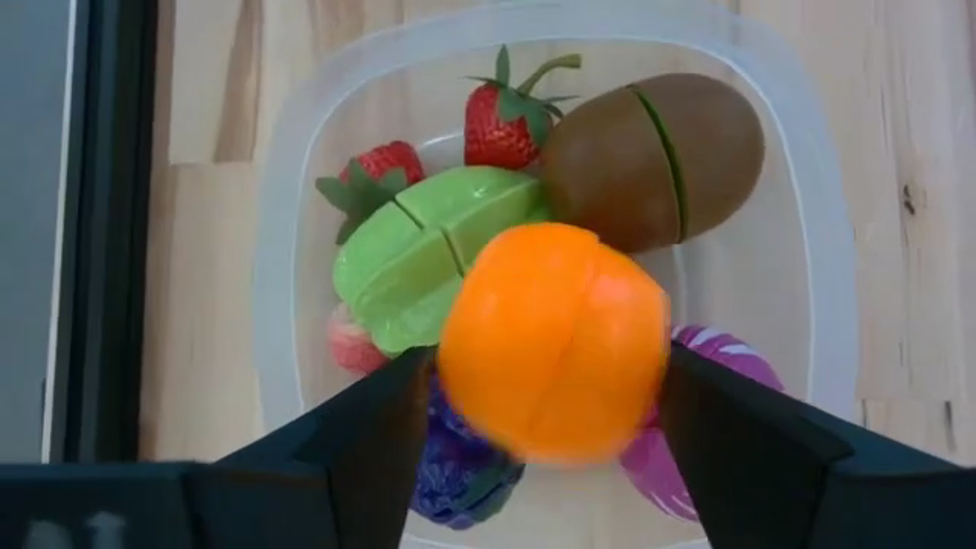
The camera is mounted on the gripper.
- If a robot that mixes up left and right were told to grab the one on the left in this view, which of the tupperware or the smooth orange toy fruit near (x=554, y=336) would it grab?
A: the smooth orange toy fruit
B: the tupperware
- B
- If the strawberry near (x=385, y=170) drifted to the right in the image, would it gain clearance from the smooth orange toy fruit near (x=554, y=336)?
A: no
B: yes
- A
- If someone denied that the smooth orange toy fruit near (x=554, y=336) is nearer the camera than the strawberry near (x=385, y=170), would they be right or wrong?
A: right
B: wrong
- B
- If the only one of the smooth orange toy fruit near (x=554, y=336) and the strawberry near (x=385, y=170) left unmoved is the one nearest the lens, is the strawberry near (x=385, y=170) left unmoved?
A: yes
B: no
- B
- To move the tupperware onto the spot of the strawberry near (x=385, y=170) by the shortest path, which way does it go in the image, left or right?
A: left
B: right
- A
